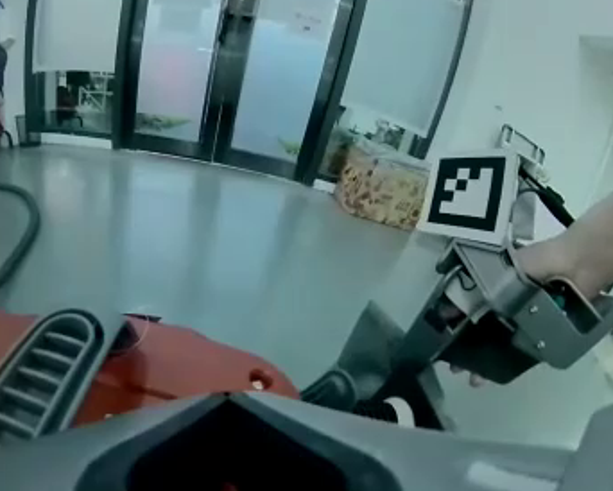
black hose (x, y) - x=20, y=249
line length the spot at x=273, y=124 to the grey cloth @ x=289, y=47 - not visible
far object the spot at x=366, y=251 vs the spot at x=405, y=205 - the spot at x=405, y=205
